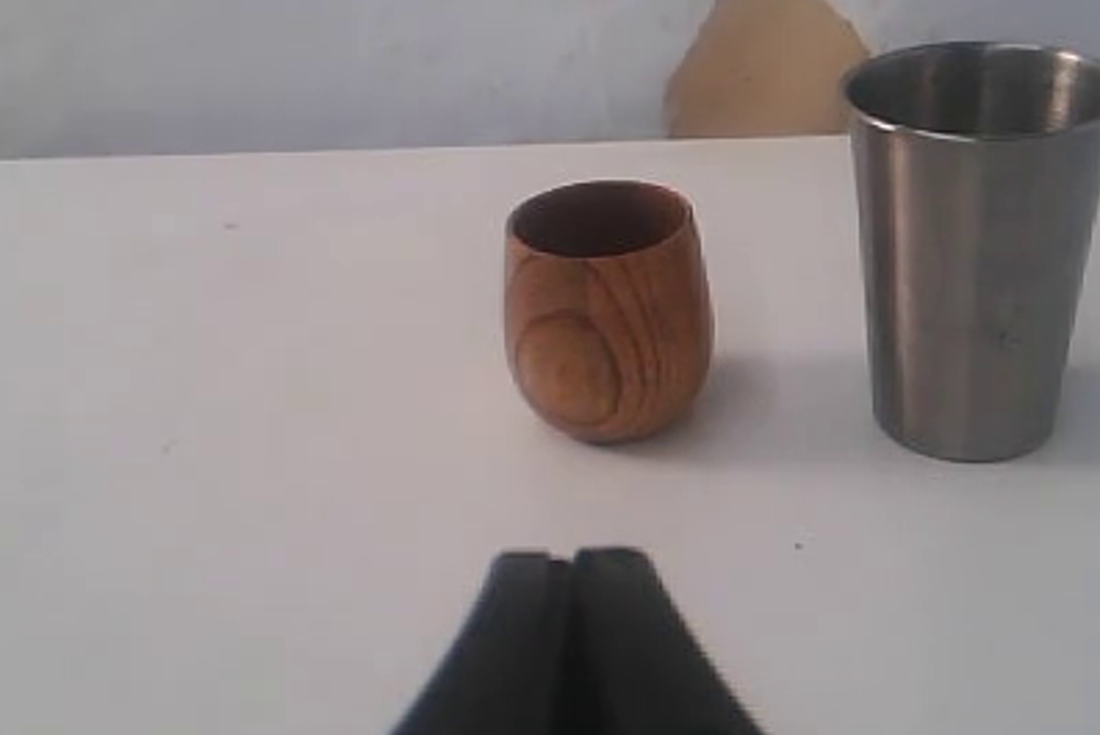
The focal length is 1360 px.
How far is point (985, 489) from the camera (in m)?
0.448
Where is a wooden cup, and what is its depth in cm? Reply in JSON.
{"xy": [608, 312], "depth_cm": 44.3}
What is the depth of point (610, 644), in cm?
9.7
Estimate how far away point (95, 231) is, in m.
0.690
